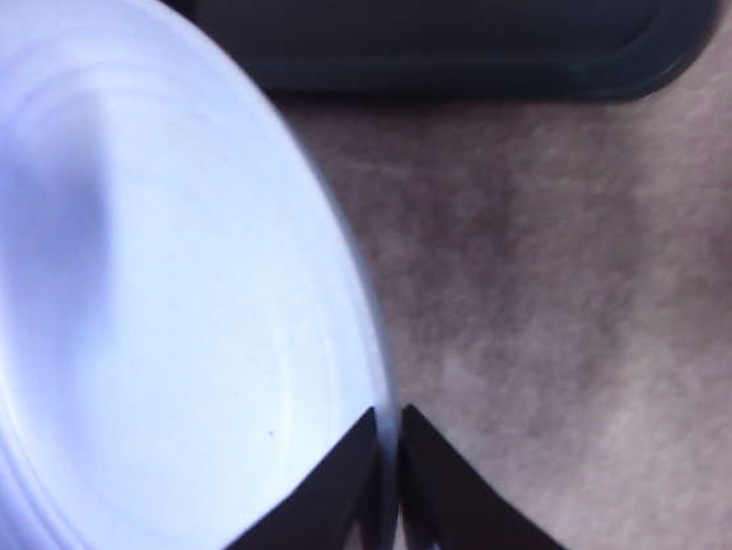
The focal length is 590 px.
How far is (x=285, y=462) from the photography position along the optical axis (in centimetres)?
14.5

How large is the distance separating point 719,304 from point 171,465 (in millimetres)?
153

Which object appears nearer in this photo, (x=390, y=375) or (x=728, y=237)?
(x=390, y=375)

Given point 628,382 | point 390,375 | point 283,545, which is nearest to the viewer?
point 283,545

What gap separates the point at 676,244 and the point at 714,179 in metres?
0.019

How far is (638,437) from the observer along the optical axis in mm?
161

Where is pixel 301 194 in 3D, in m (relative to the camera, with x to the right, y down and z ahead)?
(-0.012, -0.015, 0.108)

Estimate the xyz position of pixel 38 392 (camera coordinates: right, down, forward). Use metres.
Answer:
(-0.104, 0.037, 0.194)

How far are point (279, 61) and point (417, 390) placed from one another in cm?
13.1

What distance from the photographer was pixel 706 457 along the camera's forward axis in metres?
0.152

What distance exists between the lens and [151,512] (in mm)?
174

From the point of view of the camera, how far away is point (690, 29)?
5.82 inches

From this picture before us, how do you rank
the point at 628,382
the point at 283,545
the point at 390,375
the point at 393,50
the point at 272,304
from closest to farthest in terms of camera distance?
1. the point at 283,545
2. the point at 390,375
3. the point at 272,304
4. the point at 628,382
5. the point at 393,50

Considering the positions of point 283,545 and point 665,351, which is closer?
point 283,545

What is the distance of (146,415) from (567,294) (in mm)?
126

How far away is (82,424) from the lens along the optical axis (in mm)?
187

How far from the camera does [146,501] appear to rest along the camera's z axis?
175mm

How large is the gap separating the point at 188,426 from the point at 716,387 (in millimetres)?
140

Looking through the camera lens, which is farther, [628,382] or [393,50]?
[393,50]

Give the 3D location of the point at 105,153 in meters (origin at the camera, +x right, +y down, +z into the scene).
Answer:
(-0.068, -0.032, 0.159)

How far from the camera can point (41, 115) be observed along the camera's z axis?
163mm

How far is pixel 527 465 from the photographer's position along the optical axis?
17.8 cm

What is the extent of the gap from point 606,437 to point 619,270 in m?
0.047
